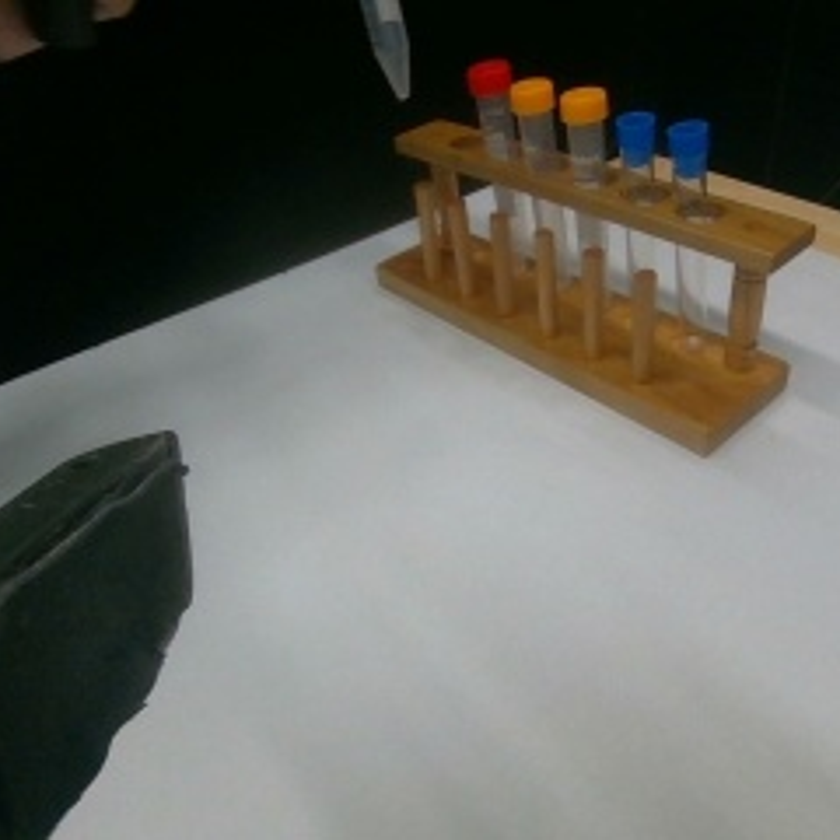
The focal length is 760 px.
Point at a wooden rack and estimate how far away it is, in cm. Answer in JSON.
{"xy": [596, 337], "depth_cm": 36.3}
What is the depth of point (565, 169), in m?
0.38
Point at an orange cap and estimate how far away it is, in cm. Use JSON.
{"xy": [533, 89], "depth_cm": 36.0}
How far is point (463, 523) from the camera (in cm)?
31.7
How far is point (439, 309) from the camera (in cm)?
43.6
